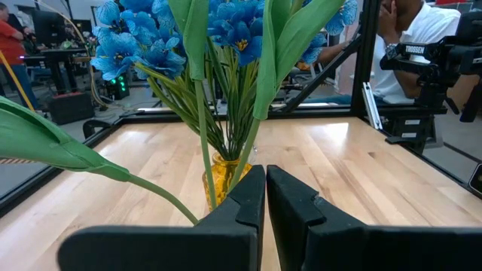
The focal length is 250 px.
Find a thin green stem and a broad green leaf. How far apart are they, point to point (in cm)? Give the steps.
Thin green stem: pixel (198, 83), depth ≈ 17.4 cm
Broad green leaf: pixel (303, 27), depth ≈ 11.3 cm
Offset across the image ≈ 6.1 cm
Depth offset = 17.4 - 11.3 = 6.1 cm
Distance = sqrt(offset across the image^2 + depth offset^2) = sqrt(6.1^2 + 6.1^2) = 8.6 cm
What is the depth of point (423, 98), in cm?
77.2
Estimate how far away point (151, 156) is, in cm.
54.7
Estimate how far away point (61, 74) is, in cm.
375.6
